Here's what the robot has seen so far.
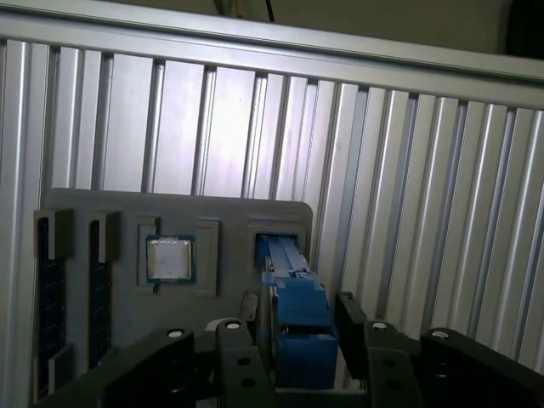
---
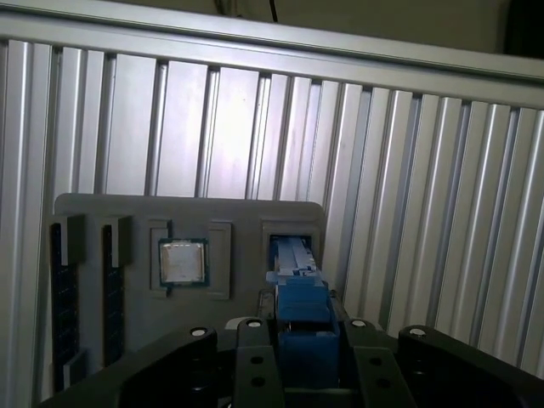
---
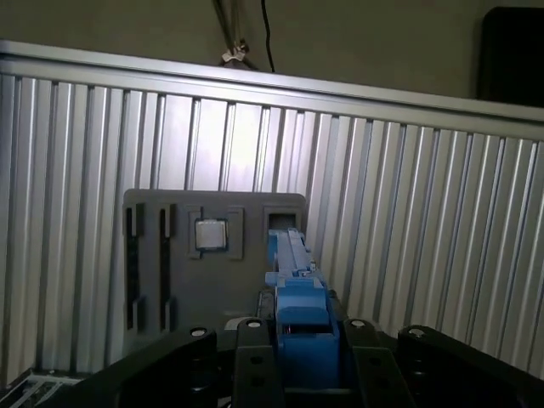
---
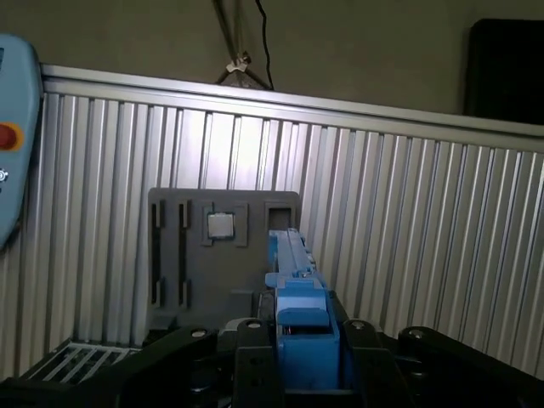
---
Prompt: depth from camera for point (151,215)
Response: Looking through the camera, point (151,215) is about 42.9 centimeters away.

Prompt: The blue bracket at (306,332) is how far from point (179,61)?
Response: Point (179,61) and the blue bracket at (306,332) sit about 124.6 centimeters from each other.

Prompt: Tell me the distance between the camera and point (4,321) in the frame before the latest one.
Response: Along the camera's viewing axis, point (4,321) in the frame before the latest one is 39.2 centimeters out.

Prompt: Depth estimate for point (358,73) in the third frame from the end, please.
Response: The camera sees point (358,73) in the third frame from the end at a depth of 25.7 centimeters.

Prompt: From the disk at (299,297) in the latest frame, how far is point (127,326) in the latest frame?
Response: The segment joining the disk at (299,297) in the latest frame and point (127,326) in the latest frame has a length of 42.7 centimeters.

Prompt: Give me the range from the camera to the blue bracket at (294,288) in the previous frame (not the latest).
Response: The depth at the blue bracket at (294,288) in the previous frame (not the latest) is 13.8 centimeters.

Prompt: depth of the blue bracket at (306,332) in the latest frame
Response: The distance from the camera to the blue bracket at (306,332) in the latest frame is 12.5 centimeters.

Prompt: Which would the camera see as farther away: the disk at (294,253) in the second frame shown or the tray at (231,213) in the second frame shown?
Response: Between the disk at (294,253) in the second frame shown and the tray at (231,213) in the second frame shown, the greater distance from the camera belongs to the tray.

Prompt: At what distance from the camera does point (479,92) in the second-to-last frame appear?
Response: From where the picture was taken, point (479,92) in the second-to-last frame is about 113.4 centimeters away.

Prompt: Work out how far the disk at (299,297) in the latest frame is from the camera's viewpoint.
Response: Along the camera's viewing axis, the disk at (299,297) in the latest frame is 13.4 centimeters out.

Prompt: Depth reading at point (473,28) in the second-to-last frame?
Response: Along the camera's viewing axis, point (473,28) in the second-to-last frame is 117.0 centimeters out.

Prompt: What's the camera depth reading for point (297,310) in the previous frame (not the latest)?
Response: Judging by eye, point (297,310) in the previous frame (not the latest) is 12.9 centimeters from the camera.

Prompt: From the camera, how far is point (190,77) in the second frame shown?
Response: The distance from the camera to point (190,77) in the second frame shown comes out to 25.3 centimeters.

